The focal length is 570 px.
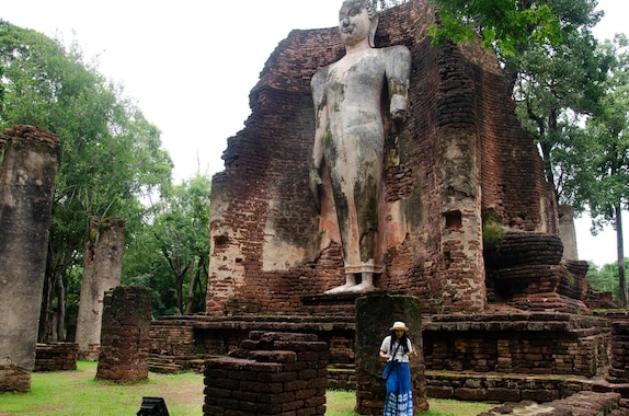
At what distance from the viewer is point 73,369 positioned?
12.4 m

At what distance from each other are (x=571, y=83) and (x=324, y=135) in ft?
24.4

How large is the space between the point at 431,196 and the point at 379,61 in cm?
354

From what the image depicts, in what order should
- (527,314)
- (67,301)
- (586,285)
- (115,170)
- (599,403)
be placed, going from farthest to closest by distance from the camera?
(67,301)
(115,170)
(586,285)
(527,314)
(599,403)

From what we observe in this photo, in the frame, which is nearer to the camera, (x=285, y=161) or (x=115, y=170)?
(x=285, y=161)

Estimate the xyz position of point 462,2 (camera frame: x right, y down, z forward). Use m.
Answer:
(1.80, -2.49, 6.92)

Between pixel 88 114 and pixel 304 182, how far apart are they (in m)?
9.72

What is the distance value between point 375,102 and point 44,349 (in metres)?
8.92

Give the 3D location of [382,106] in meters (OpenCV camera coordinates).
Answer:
(1.58, -2.34, 13.21)

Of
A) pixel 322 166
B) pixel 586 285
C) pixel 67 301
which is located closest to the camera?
pixel 586 285

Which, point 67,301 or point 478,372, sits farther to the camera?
point 67,301

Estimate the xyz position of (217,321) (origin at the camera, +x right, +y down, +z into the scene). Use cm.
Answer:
(-195, 229, 1159)

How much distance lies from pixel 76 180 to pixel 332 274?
35.8 ft

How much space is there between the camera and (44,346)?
12.3 metres

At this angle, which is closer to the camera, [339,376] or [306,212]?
[339,376]

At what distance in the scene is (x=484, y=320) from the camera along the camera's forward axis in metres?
8.10

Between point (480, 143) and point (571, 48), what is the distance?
235 inches

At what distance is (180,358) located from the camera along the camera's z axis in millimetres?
11432

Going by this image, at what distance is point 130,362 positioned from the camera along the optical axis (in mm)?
9590

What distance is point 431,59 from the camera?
1223 cm

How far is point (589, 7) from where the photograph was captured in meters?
15.5

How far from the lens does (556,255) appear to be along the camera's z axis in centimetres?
1024

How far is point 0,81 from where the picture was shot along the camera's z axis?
12.9 m
